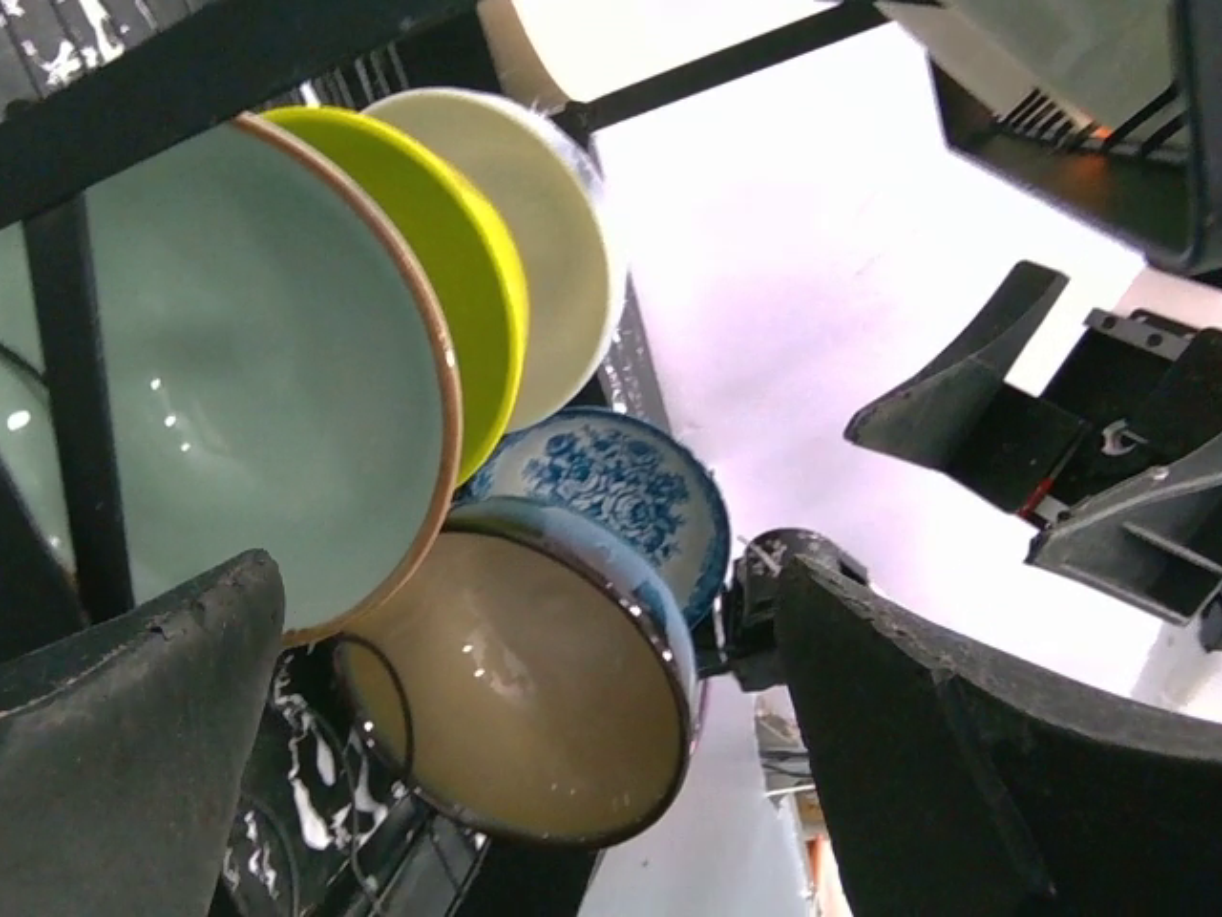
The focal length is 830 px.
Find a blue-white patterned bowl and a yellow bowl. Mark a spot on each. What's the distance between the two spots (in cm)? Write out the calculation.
Blue-white patterned bowl: pixel (590, 463), depth ≈ 39.3 cm
Yellow bowl: pixel (443, 214), depth ≈ 20.4 cm
Gap across the image ≈ 7.7 cm
Depth gap = 39.3 − 20.4 = 18.9 cm
Total distance = √(gap across the image² + depth gap²) = √(7.7² + 18.9²) = 20.4 cm
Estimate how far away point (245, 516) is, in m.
0.198
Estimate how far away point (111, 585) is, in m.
0.144
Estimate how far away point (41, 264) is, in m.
0.122
